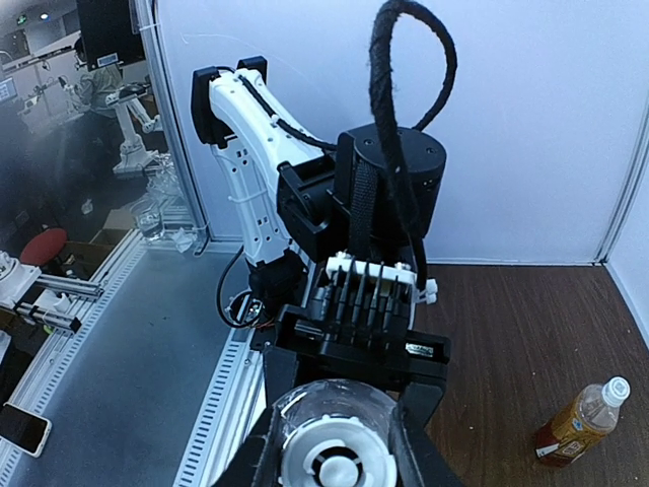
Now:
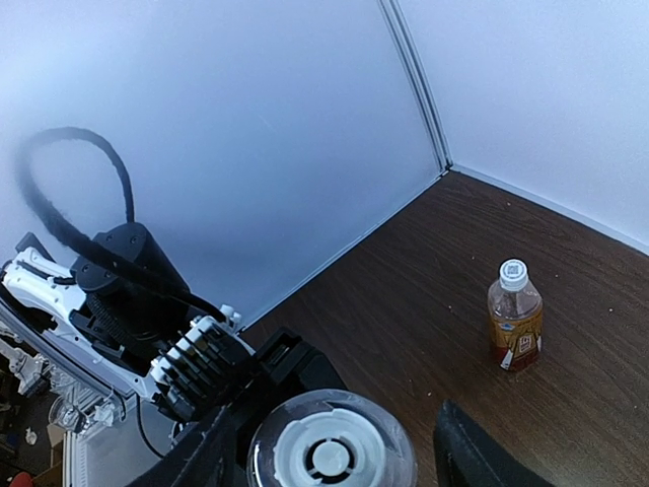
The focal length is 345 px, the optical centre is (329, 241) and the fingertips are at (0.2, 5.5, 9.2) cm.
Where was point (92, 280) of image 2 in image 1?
[373, 156]
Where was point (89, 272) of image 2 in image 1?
[370, 148]
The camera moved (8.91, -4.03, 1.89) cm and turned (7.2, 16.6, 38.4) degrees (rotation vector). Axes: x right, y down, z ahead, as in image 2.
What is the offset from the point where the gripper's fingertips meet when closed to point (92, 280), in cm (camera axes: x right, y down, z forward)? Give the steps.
Same point in image 1: (373, 156)
Lens distortion: too large to triangulate
Depth ~ 16.7 cm
Right of the camera ~ -13.8 cm
Down from the camera ~ 2.3 cm
Offset = (right, down, depth) - fingertips = (-13.8, 2.3, 16.7) - (0.2, 5.5, 9.2) = (-14.0, -3.2, 7.5) cm
Would closing now pinch that exact spot? no
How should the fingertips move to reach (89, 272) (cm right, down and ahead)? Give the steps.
Same point in image 1: (370, 148)
Lens distortion: too large to triangulate
Depth ~ 17.3 cm
Right of the camera ~ -14.5 cm
Down from the camera ~ 1.9 cm
Offset = (right, down, depth) - fingertips = (-14.5, 1.9, 17.3) - (0.2, 5.5, 9.2) = (-14.7, -3.6, 8.1) cm
Would closing now pinch that exact spot? no
